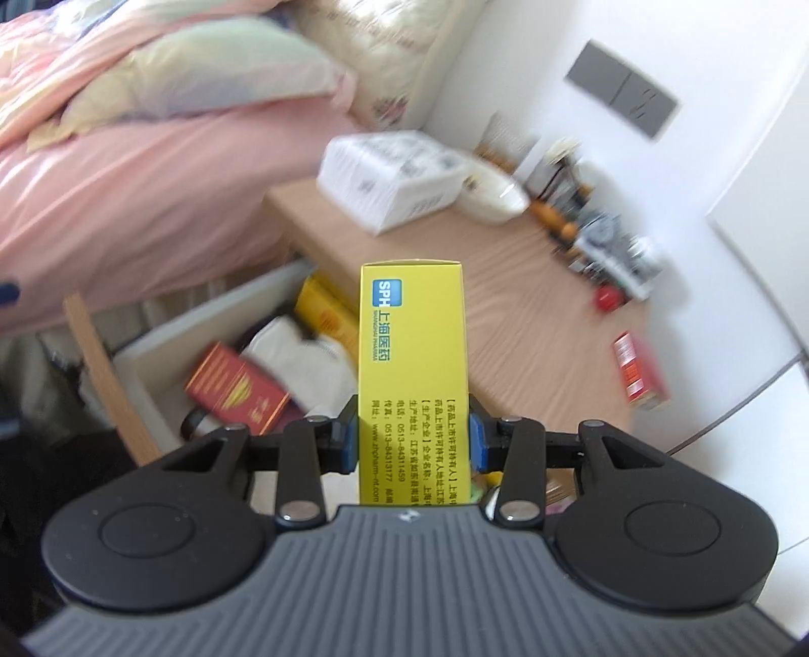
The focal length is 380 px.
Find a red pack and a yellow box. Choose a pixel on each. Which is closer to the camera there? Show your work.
Red pack: at (644, 386), depth: about 31.8 cm
Yellow box: at (414, 386), depth: about 12.1 cm
Depths: 12.1 < 31.8
Closer to the camera: yellow box
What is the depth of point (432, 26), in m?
0.464
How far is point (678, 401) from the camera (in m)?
0.586
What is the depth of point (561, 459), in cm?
9.1
